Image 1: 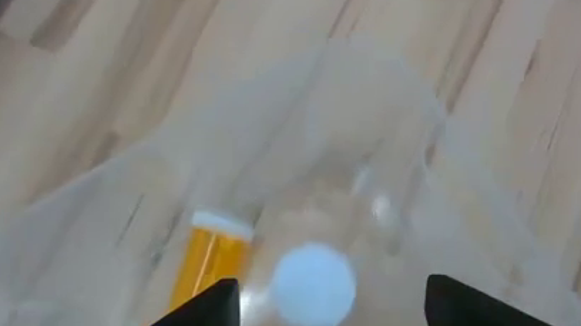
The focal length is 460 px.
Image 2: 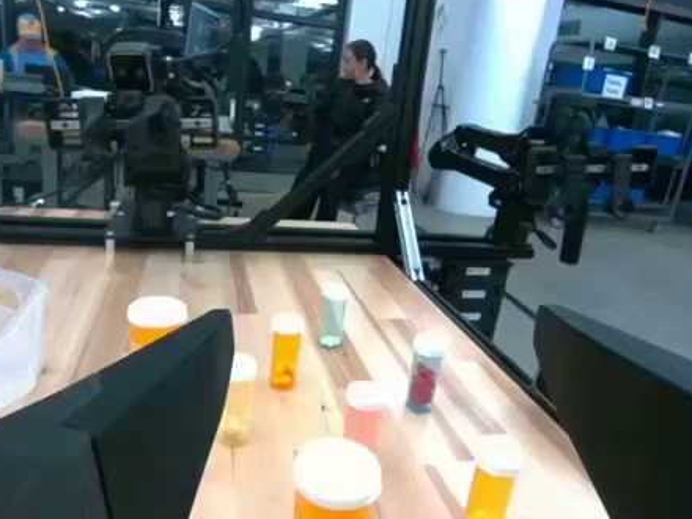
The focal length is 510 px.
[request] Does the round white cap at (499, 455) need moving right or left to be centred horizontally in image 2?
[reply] left
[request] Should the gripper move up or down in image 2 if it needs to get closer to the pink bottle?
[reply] down
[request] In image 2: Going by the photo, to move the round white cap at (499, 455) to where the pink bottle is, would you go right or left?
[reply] left
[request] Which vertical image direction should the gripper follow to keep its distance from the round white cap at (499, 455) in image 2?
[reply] up
